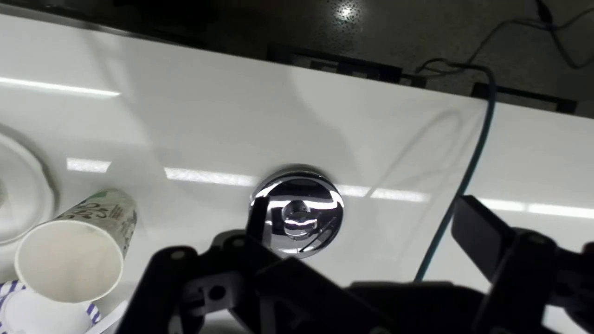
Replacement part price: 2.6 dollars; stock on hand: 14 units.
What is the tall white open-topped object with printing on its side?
Cup

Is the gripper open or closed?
Open

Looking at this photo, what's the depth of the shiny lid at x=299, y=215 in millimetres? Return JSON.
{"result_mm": 445}

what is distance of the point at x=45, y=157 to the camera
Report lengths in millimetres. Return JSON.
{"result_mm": 390}

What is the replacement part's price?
The replacement part costs 2.6 dollars.

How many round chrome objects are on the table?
There is one round chrome object on the table.

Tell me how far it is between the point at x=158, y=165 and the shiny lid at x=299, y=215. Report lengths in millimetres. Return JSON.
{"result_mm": 186}

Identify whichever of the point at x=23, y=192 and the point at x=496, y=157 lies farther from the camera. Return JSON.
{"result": "point at x=496, y=157"}

